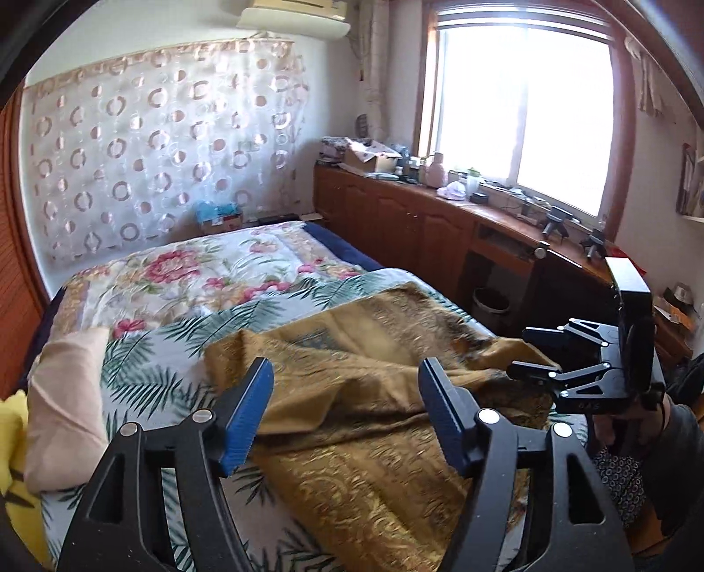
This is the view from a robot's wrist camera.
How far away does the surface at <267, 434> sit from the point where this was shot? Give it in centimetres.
20.3 centimetres.
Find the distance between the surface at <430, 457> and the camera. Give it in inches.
7.5 inches.
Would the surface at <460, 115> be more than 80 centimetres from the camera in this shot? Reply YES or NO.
YES.
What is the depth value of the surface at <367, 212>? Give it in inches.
71.0 inches.
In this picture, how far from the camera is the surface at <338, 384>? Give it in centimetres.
23.9 centimetres.
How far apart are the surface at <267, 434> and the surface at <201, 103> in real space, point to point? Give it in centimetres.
205.9 centimetres.
